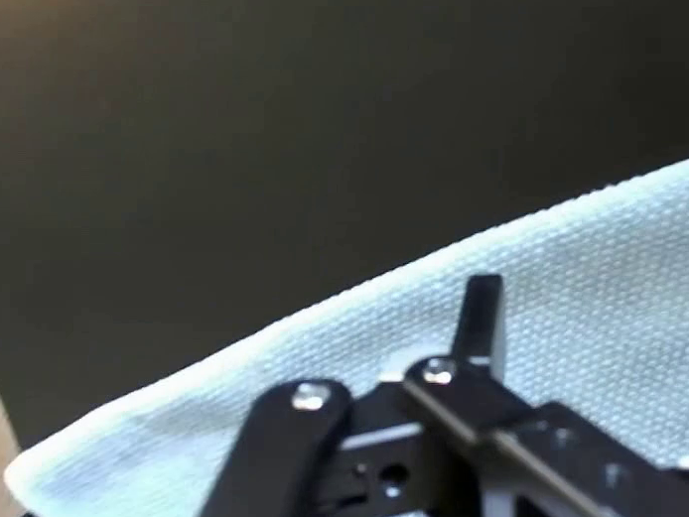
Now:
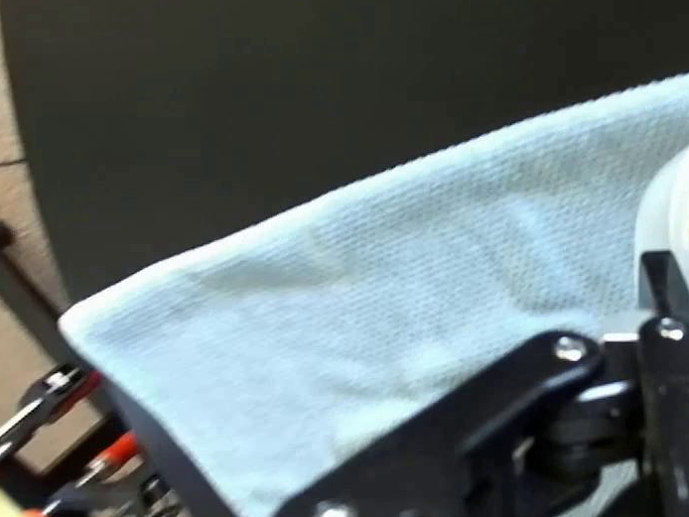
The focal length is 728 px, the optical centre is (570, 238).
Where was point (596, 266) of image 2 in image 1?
[565, 395]
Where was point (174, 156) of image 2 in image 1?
[115, 291]
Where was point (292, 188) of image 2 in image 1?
[236, 319]
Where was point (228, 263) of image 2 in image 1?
[173, 404]
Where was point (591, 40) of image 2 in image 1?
[538, 144]
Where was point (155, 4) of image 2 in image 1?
[90, 135]
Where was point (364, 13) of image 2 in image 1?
[298, 131]
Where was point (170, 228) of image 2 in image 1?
[115, 368]
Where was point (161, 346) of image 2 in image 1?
[110, 497]
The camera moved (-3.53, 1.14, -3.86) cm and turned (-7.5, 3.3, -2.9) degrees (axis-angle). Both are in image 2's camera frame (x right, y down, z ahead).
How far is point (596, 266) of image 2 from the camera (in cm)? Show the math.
In image 1: (565, 395)
Lens distortion: small
Corrected for the turn = (565, 395) rotated by (7.5, -3.3, 2.9) degrees = (518, 296)
Parallax in x = 518 - 596 = -78 px
Pixels from centre = 518 - 570 = -52 px
Depth = (focal length * move right - pixels from centre * move ahead) / parallax = (728 * (-3.53) - (-52) * (-3.86)) / (-78) = (-2569.84 - 200.72) / (-78) = -2770.56 / (-78) = 35.5 cm
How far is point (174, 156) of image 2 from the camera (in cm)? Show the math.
In image 1: (115, 291)
Lens distortion: small
Corrected for the turn = (115, 291) rotated by (7.5, -3.3, 2.9) degrees = (54, 171)
Parallax in x = 54 - 174 = -120 px
Pixels from centre = 54 - 570 = -516 px
Depth = (focal length * move right - pixels from centre * move ahead) / parallax = (728 * (-3.53) - (-516) * (-3.86)) / (-120) = (-2569.84 - 1991.76) / (-120) = -4561.6 / (-120) = 38.0 cm
